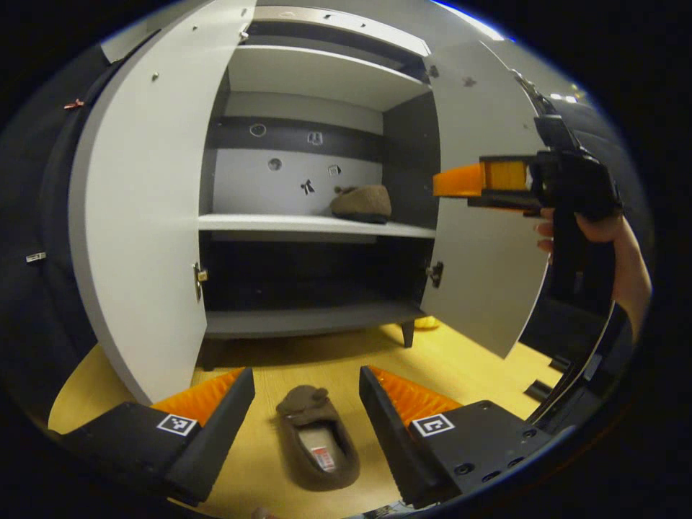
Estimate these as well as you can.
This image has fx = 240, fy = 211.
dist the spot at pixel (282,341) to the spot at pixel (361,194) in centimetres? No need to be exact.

42 centimetres.

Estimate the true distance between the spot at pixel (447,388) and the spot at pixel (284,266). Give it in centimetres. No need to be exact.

55 centimetres.

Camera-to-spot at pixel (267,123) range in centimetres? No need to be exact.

50 centimetres.

